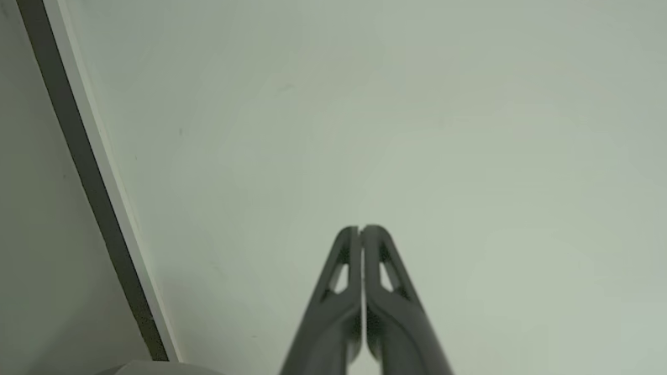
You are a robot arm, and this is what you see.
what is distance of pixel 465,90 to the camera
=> approximately 61.4 centimetres
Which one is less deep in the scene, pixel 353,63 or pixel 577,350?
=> pixel 353,63
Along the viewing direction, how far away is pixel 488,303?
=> approximately 81.4 centimetres
